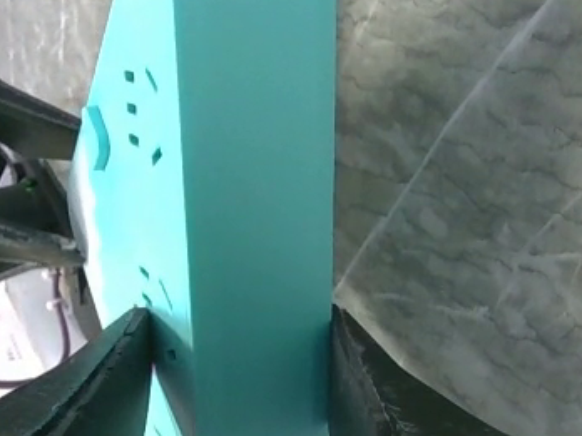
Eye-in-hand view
Prompt: please estimate depth for pixel (444,344)
Response: It's roughly 0.181 meters from the lens.

Prompt: Let me check the distance from pixel (444,344) to pixel (460,278).
Response: Roughly 0.022 meters in a straight line.

Prompt: For this image, is the camera closer to pixel (320,187) or not, when compared with pixel (392,268)? (Y/N)
Response: Y

Prompt: Tell me how far into the scene pixel (310,74) sits, measured from the camera.
Response: I'd say 0.111 meters.

Prompt: Tell me the distance between pixel (320,187) and pixel (326,216).
Response: Looks like 0.006 meters.

Prompt: What's the 3D distance pixel (556,154) to pixel (392,268)?
Response: About 0.067 meters.

Prompt: What depth does the camera see pixel (326,216) at?
Response: Maybe 0.121 meters.

